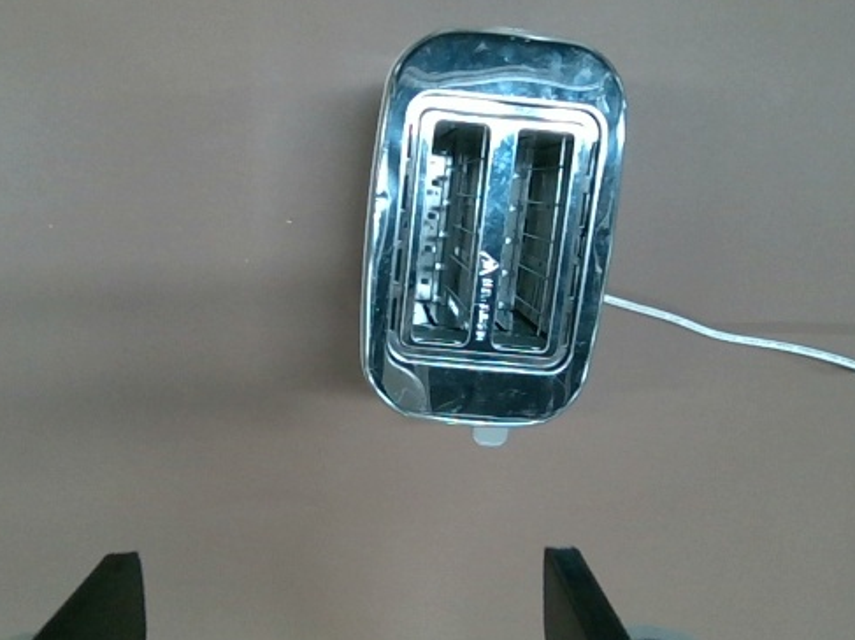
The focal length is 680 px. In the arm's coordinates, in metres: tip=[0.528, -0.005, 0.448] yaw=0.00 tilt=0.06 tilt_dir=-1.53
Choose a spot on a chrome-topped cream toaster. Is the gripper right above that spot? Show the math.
Chrome-topped cream toaster: pixel (492, 225)
Where the gripper would land: (366, 333)
Error right in the image ~ 0.079 m
Error up in the image ~ 0.069 m
Image right, in the arm's axes = (cos(yaw), sin(yaw)) = (cos(0.00), sin(0.00)) = (1.000, 0.000)
Image up, in the arm's axes = (-sin(yaw), cos(yaw)) = (0.000, 1.000)
Move = error right * image right + error up * image up = 0.079 * (1.000, 0.000) + 0.069 * (0.000, 1.000) = (0.079, 0.069) m
New position = tip + move = (0.528, -0.005) + (0.079, 0.069) = (0.607, 0.064) m
Length of the move = sqrt(0.079**2 + 0.069**2) = 0.105 m
Lined up (within 0.02 m)? 0.105 >= 0.02, so no
